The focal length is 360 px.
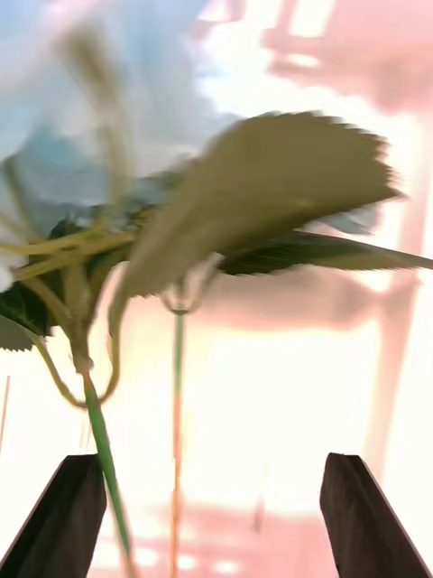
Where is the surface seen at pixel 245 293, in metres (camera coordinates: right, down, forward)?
(0.019, 0.003, 0.215)

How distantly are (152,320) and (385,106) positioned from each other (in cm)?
19.0

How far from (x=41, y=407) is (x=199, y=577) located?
0.146 m

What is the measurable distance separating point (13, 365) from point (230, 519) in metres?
0.164

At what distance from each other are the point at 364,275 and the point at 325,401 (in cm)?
8.2

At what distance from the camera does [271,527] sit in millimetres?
222

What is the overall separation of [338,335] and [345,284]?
32 millimetres

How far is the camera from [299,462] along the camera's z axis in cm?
22.0

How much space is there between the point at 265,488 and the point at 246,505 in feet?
0.053

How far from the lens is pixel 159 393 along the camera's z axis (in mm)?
214

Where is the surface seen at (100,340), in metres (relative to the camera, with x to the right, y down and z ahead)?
(-0.069, 0.031, 0.213)

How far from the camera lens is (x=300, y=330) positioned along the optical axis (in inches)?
8.49

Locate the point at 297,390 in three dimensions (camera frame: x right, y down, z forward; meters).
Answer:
(0.051, 0.063, 0.219)

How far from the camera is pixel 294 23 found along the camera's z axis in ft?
0.645

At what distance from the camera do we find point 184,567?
218 millimetres

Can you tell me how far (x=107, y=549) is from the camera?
21.7 cm

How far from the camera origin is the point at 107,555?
0.217 meters

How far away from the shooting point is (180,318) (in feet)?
0.702
